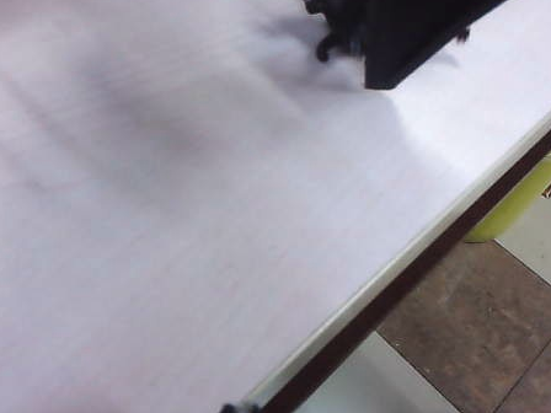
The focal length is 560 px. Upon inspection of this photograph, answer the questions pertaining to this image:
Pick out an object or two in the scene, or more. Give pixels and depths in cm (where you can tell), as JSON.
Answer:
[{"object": "black cat", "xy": [326, 12], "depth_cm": 20.2}, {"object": "yellow bin", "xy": [546, 169]}]

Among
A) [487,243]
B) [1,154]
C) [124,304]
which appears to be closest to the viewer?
[124,304]

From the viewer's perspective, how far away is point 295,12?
0.708ft

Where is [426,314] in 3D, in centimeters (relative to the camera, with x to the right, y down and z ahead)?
(24.3, 17.3, 89.2)

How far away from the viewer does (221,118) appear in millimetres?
186

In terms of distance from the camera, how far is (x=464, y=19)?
0.150 meters

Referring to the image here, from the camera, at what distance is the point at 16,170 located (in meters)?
0.170

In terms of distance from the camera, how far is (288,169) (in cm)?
17.7

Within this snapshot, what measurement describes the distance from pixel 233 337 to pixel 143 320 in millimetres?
24

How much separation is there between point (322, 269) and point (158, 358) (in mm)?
50

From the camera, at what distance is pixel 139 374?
141 millimetres

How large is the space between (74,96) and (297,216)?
0.085 metres

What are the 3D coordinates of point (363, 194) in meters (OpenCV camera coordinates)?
(0.028, -0.004, 0.173)

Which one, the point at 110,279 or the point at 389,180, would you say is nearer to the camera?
the point at 110,279

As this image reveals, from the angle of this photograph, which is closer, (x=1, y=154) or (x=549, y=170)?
(x=1, y=154)

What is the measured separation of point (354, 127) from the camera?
18.7cm

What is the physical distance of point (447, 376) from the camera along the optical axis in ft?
2.756

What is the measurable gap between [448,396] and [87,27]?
0.782 meters
